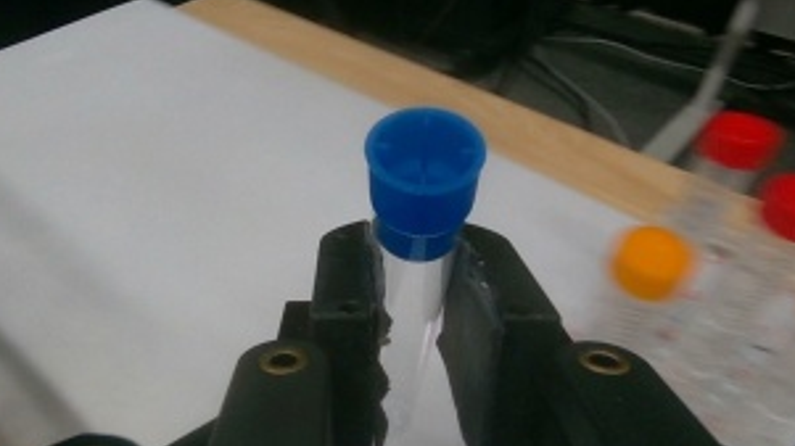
**Seen from the wrist camera, is moving the orange cap at (651, 262) toward the blue cap at (426, 146) a move to the right or to the left?**
left

**If someone slid the orange cap at (651, 262) over to the blue cap at (426, 146), would it travel up or down in the frame?**
up

**Is the orange cap at (651, 262) supposed to come closer to the camera or go farther from the camera to get to the blue cap at (426, 146)?**
closer

